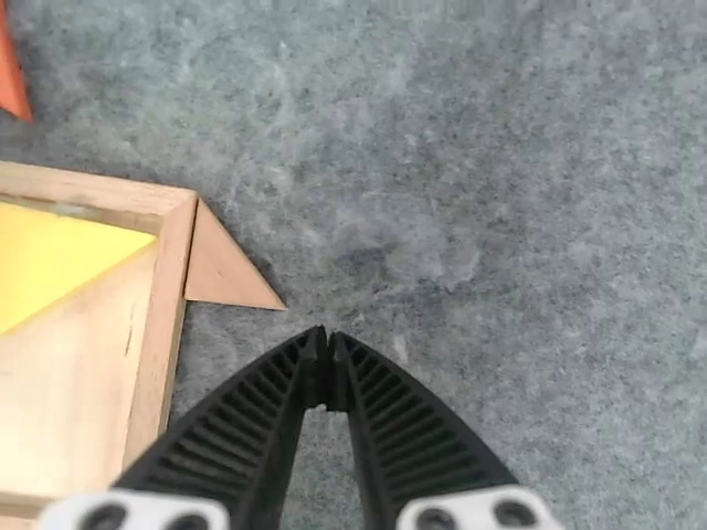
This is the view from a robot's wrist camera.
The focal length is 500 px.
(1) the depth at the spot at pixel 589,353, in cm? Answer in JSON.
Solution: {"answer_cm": 18.8}
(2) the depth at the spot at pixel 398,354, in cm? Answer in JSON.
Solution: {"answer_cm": 18.1}
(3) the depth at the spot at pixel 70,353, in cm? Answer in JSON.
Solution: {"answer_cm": 17.0}
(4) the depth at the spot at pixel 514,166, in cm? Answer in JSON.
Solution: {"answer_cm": 18.8}
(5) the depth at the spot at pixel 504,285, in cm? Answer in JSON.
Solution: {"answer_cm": 18.6}
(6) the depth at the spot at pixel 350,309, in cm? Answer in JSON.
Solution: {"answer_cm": 18.0}
